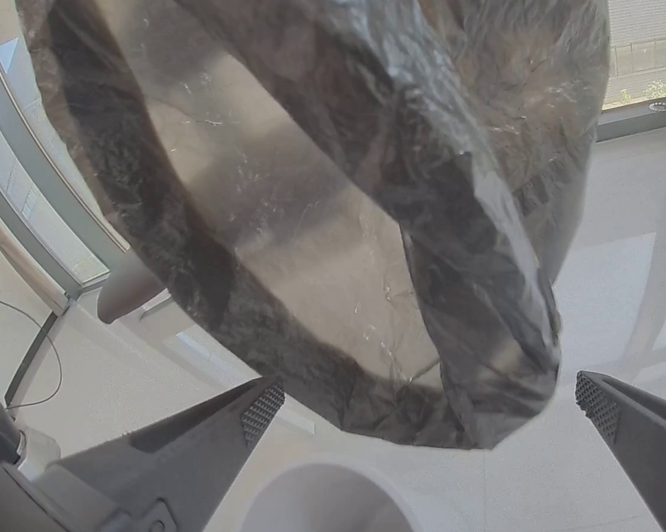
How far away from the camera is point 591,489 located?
0.272 m

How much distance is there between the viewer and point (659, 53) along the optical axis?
41.6cm

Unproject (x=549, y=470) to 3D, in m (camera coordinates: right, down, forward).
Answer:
(0.280, 0.308, 0.326)

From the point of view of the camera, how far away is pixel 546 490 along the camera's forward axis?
1.024 feet

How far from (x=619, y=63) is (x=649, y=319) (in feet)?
2.502

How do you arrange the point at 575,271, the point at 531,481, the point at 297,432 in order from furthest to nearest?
the point at 297,432
the point at 575,271
the point at 531,481

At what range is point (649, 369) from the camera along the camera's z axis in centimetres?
30.1

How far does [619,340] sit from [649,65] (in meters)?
0.851

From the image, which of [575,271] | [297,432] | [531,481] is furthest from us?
[297,432]

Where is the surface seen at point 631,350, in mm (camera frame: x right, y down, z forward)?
(460, 157, 336)

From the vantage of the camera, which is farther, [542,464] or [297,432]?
[297,432]

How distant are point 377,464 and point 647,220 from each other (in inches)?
29.02

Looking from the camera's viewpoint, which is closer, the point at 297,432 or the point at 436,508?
the point at 436,508

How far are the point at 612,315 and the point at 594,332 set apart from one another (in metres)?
0.049

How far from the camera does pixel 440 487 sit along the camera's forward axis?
406 millimetres

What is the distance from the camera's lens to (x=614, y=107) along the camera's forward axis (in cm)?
59.5

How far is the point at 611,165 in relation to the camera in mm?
566

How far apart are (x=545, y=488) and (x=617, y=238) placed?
503 mm

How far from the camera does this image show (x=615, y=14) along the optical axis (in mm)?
416

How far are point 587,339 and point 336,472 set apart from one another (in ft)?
1.437

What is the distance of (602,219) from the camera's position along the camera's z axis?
50.2cm

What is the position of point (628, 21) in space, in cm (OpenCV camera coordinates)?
(75.7, -66.8, 41.0)
